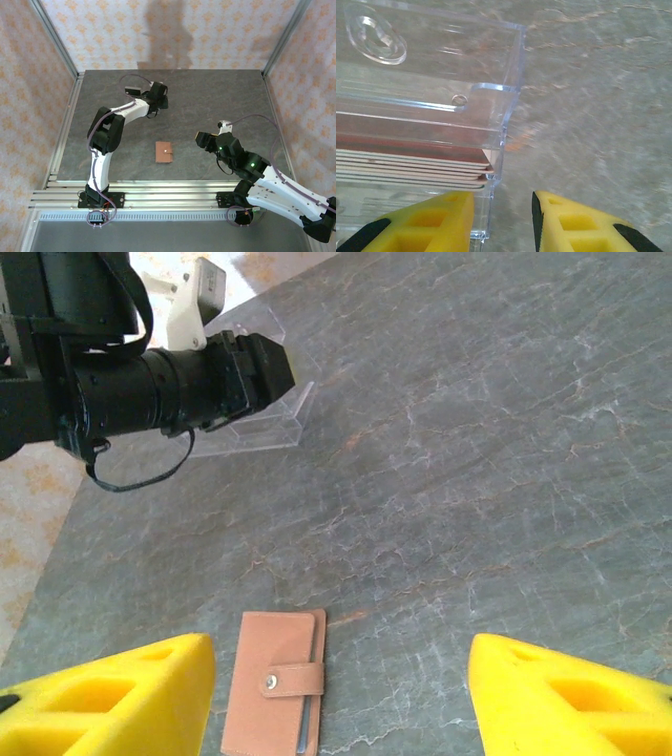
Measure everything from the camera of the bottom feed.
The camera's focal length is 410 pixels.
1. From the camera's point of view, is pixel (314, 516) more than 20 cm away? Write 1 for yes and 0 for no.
1
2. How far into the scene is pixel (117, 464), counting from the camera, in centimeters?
Around 65.7 cm
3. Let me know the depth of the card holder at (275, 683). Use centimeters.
Around 30.1 cm
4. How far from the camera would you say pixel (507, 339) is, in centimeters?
Around 35.9 cm
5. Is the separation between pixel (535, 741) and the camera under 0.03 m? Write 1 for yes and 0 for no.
0
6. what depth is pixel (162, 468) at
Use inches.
Around 22.5 in
